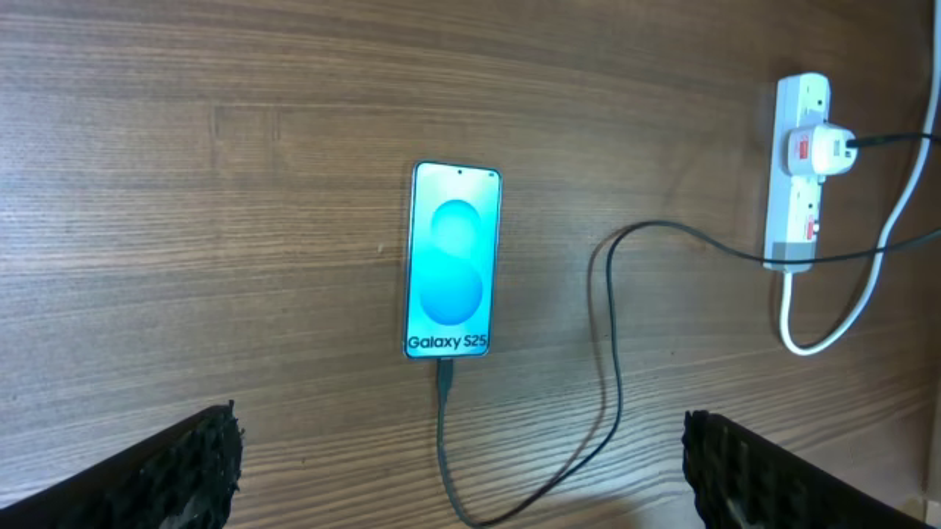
Prompt: What's the lateral misalignment of the phone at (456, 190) relative to the jaws? Give it in cm. Roughly is fine. Return JSON. Use signs: + is right.
Response: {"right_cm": -1}

Prompt: How far forward of the tool tip is the phone, along the tool axis? Give it in cm. Roughly is fine. Return JSON.
Response: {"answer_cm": 27}

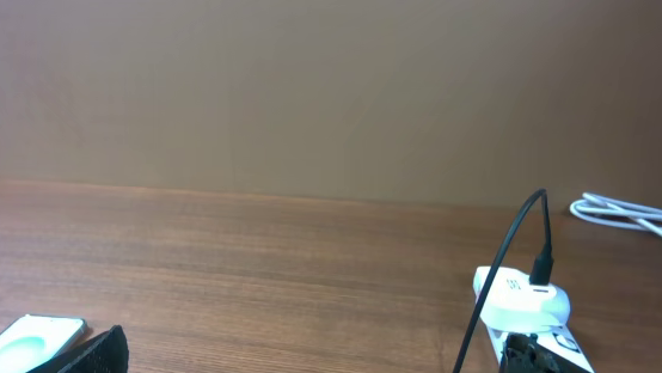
Prompt: What's the lateral misalignment of the phone relative to the jaws? Give it in cm. Roughly is fine. Return JSON. Positive means right.
Response: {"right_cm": -25}

Prompt: How far forward of the tool tip is the phone, along the tool axis? Give it in cm. Roughly is fine. Return JSON.
Response: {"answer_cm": 19}

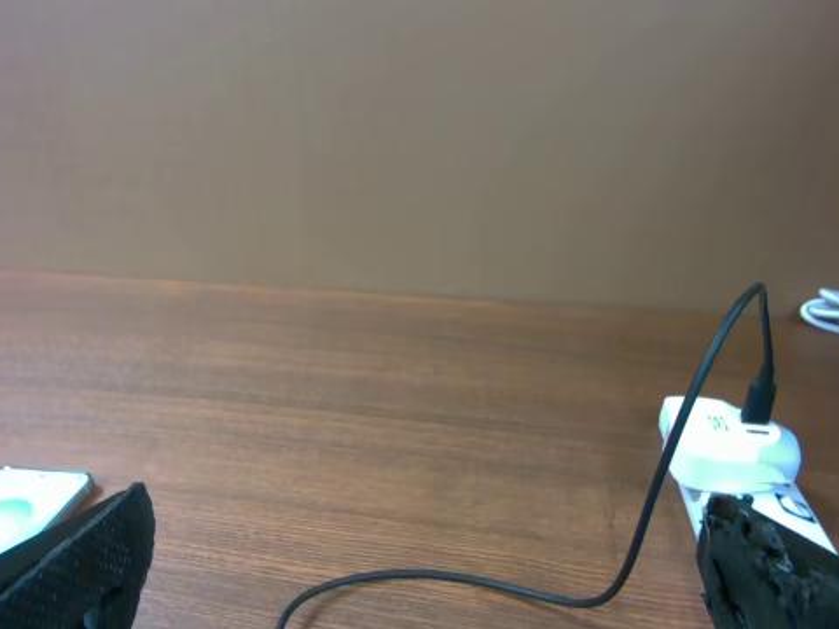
Prompt: What's the lateral misalignment of the phone relative to the jaws? Give it in cm. Roughly is fine. Return JSON. Use signs: + is right.
Response: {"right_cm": -25}

Prompt: How far forward of the tool tip is the phone, along the tool axis? Give it in cm. Roughly is fine. Return JSON.
Response: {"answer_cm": 19}

